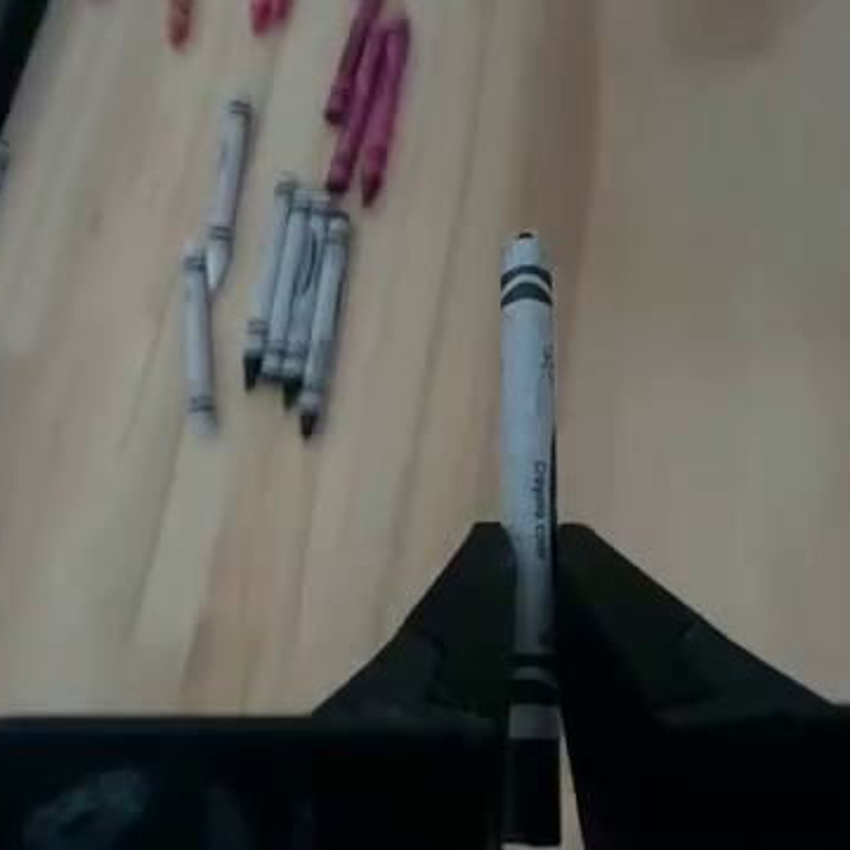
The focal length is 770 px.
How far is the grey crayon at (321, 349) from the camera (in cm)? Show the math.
Real size ≈ 8.9 cm
Edge pixels: (307, 437), (344, 214)
Apparent size = sqrt((344 - 307)^2 + (437 - 214)^2) = 226 px
Distance = focal length * real size / apparent size = 770 * 8.9 / 226 = 30.3 cm
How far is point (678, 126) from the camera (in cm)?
28.9
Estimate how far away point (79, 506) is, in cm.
28.7
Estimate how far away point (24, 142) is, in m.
0.34
